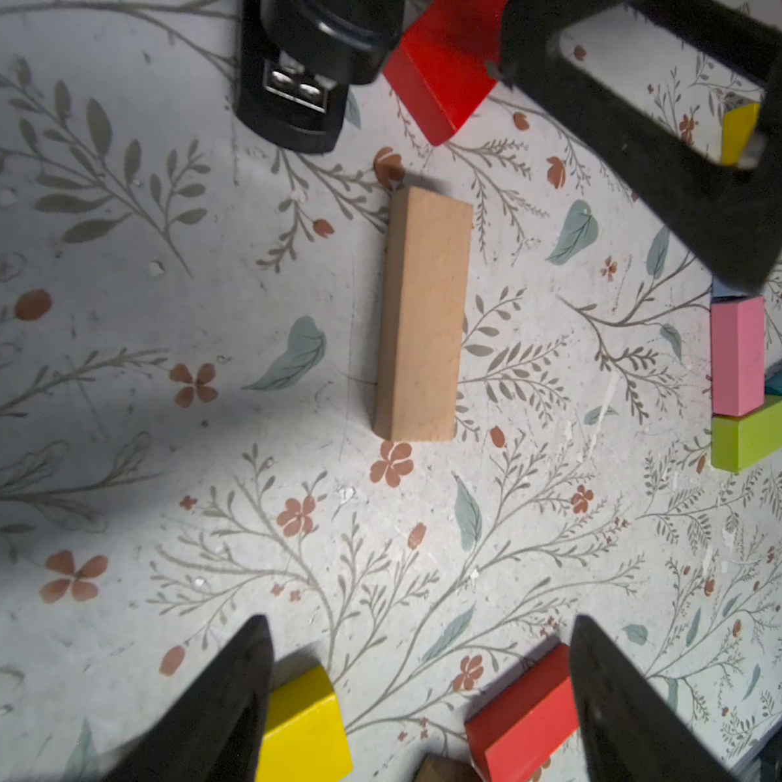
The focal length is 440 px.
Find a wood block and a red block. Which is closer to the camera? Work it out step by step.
Wood block: at (430, 221), depth ≈ 13.7 cm
Red block: at (517, 731), depth ≈ 18.1 cm
Comparison: 13.7 < 18.1
Answer: wood block
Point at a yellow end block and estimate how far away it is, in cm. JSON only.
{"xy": [304, 751], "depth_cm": 13.3}
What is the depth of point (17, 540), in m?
0.11
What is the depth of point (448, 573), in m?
0.17
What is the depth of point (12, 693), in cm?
10.8
